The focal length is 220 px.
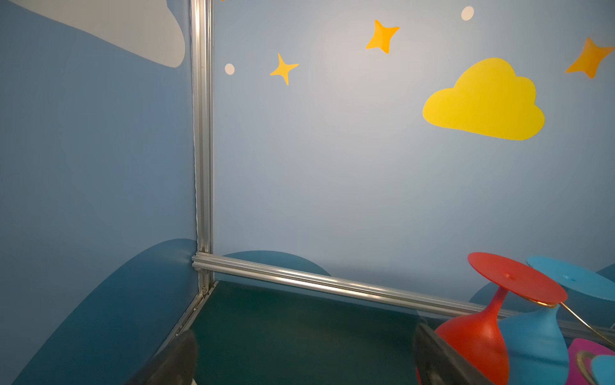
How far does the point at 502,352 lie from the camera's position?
0.22 meters

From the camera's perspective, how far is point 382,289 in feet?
1.92

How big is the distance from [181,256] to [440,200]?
63.6cm

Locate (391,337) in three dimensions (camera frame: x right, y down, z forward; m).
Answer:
(0.223, 0.289, 0.543)

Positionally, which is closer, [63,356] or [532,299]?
[532,299]

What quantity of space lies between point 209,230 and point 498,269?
57.0 centimetres

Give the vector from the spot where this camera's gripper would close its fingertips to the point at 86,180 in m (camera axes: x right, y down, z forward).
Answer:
(-0.290, -0.094, 0.196)

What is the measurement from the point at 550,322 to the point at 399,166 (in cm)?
33.8

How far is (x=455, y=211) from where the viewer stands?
0.53 m

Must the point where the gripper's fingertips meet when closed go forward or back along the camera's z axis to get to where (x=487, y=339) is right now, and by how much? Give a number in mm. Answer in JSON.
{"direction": "forward", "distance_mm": 125}

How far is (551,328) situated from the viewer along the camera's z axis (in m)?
0.24

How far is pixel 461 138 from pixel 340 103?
274mm

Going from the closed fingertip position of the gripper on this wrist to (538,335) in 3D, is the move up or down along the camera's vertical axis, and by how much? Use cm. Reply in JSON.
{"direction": "down", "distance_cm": 7.8}

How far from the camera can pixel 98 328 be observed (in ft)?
1.10

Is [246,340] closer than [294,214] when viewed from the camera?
Yes

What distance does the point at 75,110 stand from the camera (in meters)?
0.26

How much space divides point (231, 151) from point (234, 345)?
0.40 metres

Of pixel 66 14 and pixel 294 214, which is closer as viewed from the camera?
pixel 66 14

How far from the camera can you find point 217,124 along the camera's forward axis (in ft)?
1.61

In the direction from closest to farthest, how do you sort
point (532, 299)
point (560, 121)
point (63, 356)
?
point (532, 299), point (63, 356), point (560, 121)

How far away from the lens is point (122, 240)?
361mm

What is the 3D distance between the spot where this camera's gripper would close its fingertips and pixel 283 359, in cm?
42.8

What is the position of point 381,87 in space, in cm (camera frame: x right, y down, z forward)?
(16.4, -24.4, 44.7)

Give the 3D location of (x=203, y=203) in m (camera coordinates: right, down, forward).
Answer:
(-0.252, -0.025, 0.545)

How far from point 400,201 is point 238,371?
48.9cm

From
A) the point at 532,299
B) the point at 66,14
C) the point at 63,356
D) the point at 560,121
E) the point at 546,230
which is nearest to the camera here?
the point at 532,299

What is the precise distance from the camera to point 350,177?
514mm
